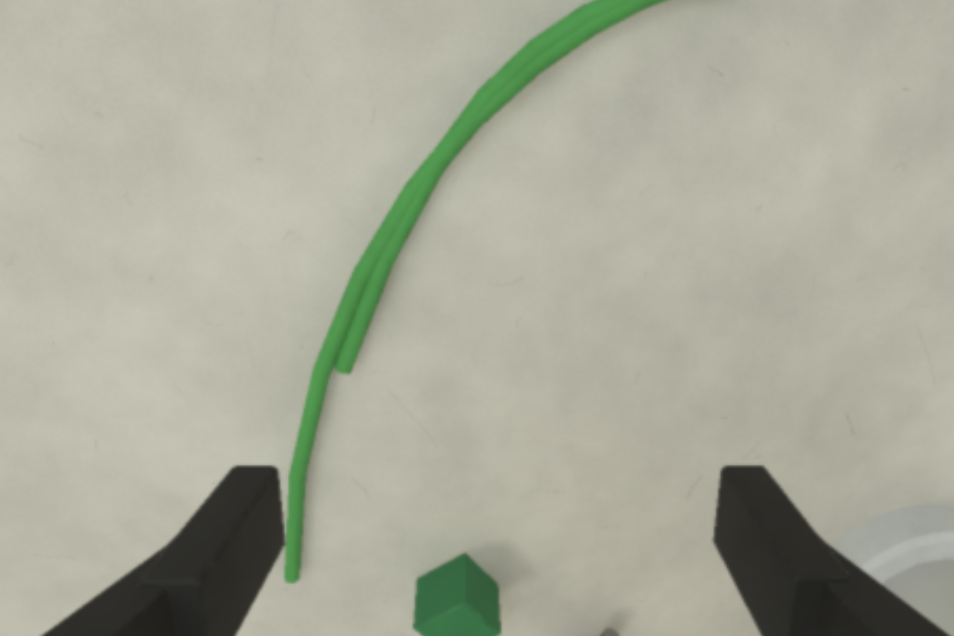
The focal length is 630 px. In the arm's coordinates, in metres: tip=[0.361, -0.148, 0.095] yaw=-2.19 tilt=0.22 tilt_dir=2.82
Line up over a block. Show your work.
Block: at (458, 607)
Where the gripper would land: (482, 259)
Gap right in the picture ≈ -0.012 m
Gap up in the picture ≈ -0.151 m
Picture right, in the arm's axes = (cos(yaw), sin(yaw)) = (cos(-2.19), sin(-2.19)) = (-0.580, -0.814)
Picture up, in the arm's axes = (-sin(yaw), cos(yaw)) = (0.814, -0.580)
Move = gap right * picture right + gap up * picture up = -0.012 * (-0.580, -0.814) + (-0.151) * (0.814, -0.580) = (-0.116, 0.097) m
Goal = tip + move = (0.361, -0.148) + (-0.116, 0.097) = (0.245, -0.051) m
Length of the move = sqrt((-0.116)^2 + 0.097^2) = 0.151 m
Lined up to begin with (within 0.02 m)? 0.151 >= 0.02, so no
